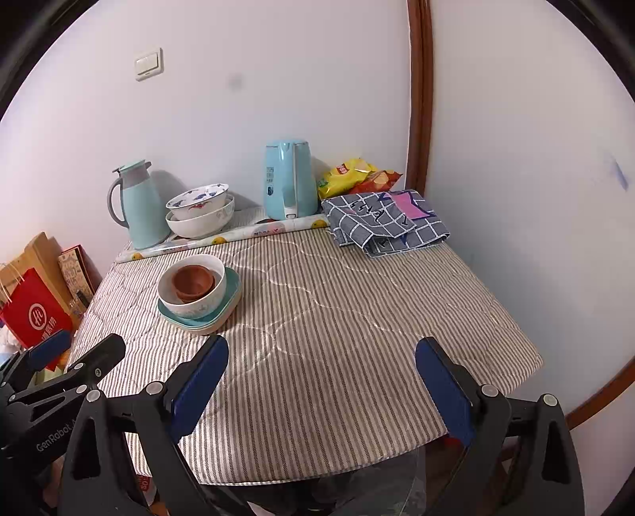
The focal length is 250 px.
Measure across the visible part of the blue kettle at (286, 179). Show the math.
True span ≈ 12.1 cm
Endpoints: (264, 182), (313, 176)
Span in pixels = sqrt((313 - 264)^2 + (182 - 176)^2) = 49 px
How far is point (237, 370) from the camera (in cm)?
30.5
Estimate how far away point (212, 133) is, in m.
0.551
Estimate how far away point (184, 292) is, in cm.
34.8
